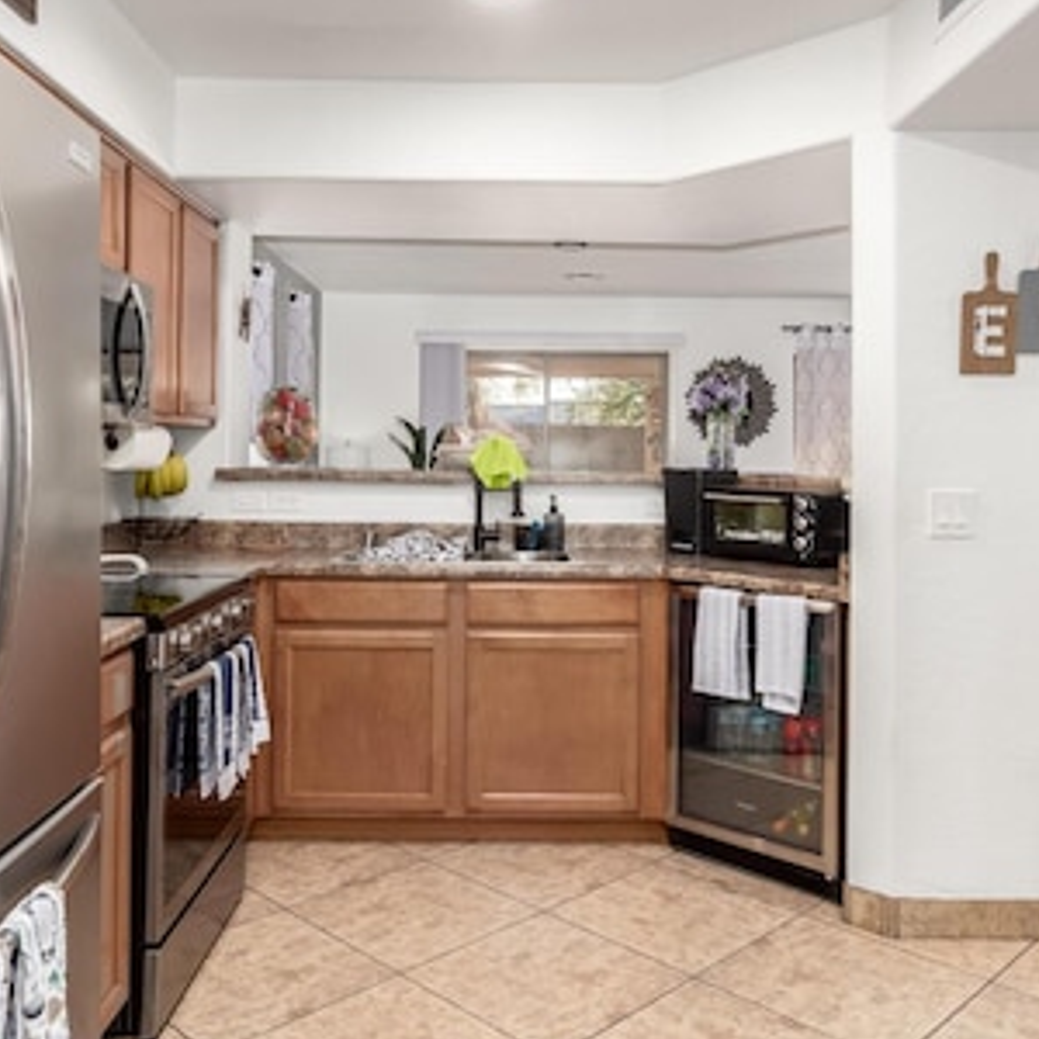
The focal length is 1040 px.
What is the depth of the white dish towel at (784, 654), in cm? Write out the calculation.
Edges: (781, 594), (781, 714)
Actual size ≈ 34.3 cm
Size in pixels = 714 - 594 = 120 px
Distance from the camera = focal length × actual size / size in pixels = 1040 × 34.3 / 120 = 297.3 cm
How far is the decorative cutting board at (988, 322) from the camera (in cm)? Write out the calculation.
Edges: (988, 251), (988, 377)
Actual size ≈ 32.5 cm
Size in pixels = 377 - 251 = 126 px
Distance from the camera = focal length × actual size / size in pixels = 1040 × 32.5 / 126 = 268.3 cm
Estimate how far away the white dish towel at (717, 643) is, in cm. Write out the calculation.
Edges: (724, 588), (722, 699)
Actual size ≈ 33.1 cm
Size in pixels = √((724 - 722)² + (699 - 588)²) = 111 px
Distance from the camera = focal length × actual size / size in pixels = 1040 × 33.1 / 111 = 310.1 cm
